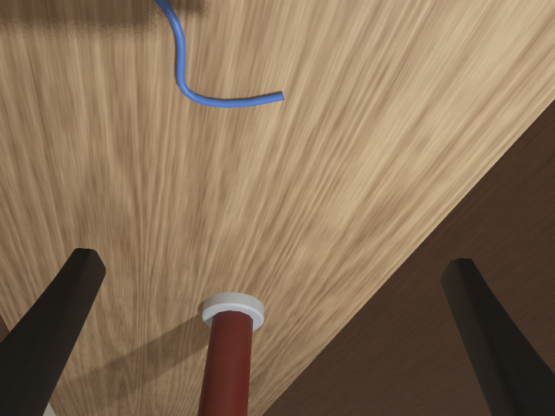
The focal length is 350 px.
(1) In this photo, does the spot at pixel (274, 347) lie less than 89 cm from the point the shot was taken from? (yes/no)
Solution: Yes.
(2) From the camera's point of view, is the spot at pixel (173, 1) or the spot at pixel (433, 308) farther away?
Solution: The spot at pixel (433, 308).
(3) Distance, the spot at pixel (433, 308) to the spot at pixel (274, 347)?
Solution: 198.1 cm.
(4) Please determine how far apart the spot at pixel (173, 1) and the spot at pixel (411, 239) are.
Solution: 33.1 cm.
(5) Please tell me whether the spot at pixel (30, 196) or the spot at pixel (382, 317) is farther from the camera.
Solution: The spot at pixel (382, 317).
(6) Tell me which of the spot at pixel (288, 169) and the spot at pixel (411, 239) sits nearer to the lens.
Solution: The spot at pixel (288, 169).
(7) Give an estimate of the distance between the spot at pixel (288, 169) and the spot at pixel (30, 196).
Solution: 27.1 cm.
